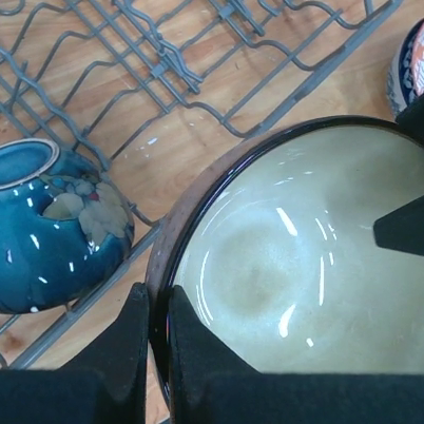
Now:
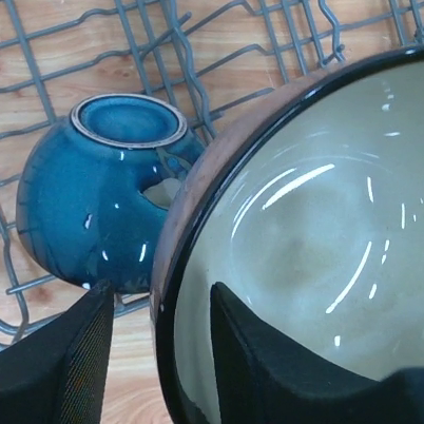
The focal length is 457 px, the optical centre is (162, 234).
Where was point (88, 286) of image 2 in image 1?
[36, 309]
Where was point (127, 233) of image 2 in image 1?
[46, 252]
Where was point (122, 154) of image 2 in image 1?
[15, 191]
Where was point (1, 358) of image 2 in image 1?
on the gripper
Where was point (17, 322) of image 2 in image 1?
hidden
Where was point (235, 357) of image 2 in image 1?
on the gripper
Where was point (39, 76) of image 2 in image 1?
out of view
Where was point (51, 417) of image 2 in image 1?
on the gripper
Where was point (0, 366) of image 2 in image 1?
on the gripper
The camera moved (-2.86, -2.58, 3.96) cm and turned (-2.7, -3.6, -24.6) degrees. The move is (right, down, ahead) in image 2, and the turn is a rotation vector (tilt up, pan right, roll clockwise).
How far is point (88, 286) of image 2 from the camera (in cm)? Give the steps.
Same point in image 1: (36, 309)
Lens distortion: small
Corrected for the turn = (36, 309) rotated by (2.7, 3.6, 24.6) degrees = (51, 235)
Disparity in y = 235 - 286 = -51 px
Pixels from centre = 235 - 234 = 1 px
Depth = (focal length * move down - pixels from centre * move ahead) / disparity = (457 * (-2.58) - 1 * 3.96) / (-51) = (-1179.06 - 3.96) / (-51) = -1183.02 / (-51) = 23.2 cm
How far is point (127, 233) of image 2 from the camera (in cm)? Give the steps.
Same point in image 1: (46, 252)
Lens distortion: small
Corrected for the turn = (46, 252) rotated by (2.7, 3.6, 24.6) degrees = (83, 188)
Disparity in y = 188 - 233 = -45 px
Pixels from centre = 188 - 234 = -46 px
Depth = (focal length * move down - pixels from centre * move ahead) / disparity = (457 * (-2.58) - (-46) * 3.96) / (-45) = (-1179.06 - (-182.16)) / (-45) = -996.9 / (-45) = 22.2 cm
